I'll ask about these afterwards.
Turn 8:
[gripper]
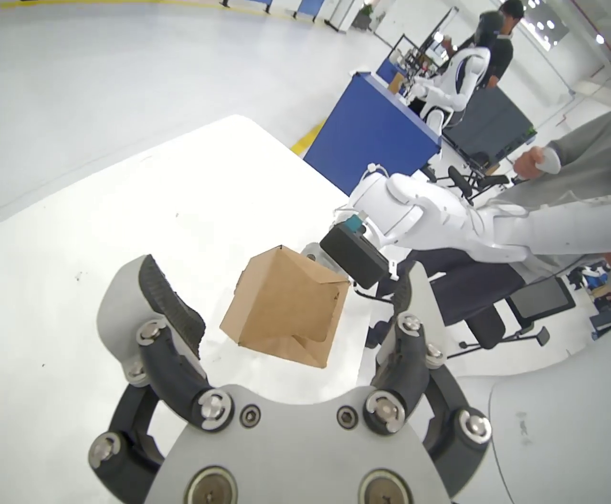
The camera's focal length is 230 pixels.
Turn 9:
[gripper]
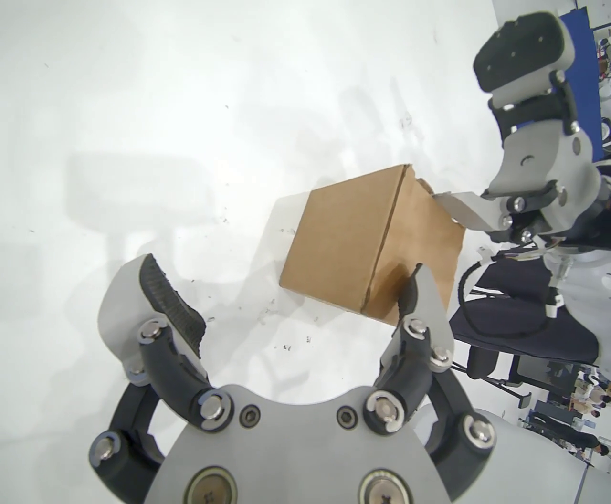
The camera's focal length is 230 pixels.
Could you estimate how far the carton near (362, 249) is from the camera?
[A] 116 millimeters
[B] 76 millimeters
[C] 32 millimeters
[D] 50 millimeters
A
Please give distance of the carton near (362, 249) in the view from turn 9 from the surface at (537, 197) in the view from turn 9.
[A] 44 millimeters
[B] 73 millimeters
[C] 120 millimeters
C
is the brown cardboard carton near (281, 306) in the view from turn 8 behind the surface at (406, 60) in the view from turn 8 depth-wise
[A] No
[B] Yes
A
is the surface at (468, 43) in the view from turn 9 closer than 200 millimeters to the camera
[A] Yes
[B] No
B
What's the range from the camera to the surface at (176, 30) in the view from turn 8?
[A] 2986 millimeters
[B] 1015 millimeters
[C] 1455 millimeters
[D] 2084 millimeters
D
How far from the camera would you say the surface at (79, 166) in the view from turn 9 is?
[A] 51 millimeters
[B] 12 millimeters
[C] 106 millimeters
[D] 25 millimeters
C
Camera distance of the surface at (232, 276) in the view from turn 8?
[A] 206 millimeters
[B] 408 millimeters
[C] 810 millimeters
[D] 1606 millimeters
B
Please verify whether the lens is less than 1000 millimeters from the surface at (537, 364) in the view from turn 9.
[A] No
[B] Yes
A
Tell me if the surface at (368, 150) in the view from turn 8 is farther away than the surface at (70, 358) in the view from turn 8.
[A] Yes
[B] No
A
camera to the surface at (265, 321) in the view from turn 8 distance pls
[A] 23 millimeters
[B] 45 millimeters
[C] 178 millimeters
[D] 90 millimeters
C
